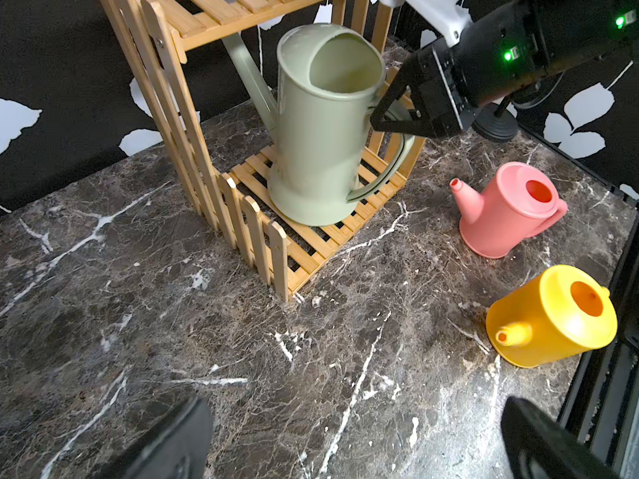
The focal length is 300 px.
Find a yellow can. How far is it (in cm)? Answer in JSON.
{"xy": [552, 319], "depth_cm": 33.6}
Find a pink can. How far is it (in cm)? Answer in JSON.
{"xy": [511, 212], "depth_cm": 42.3}
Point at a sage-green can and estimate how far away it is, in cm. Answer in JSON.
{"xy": [323, 133], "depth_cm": 32.9}
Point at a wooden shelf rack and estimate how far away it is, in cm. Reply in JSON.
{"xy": [193, 25], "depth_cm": 21.7}
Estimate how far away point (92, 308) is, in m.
0.37
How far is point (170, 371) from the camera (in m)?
0.35
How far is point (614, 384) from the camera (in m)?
0.44
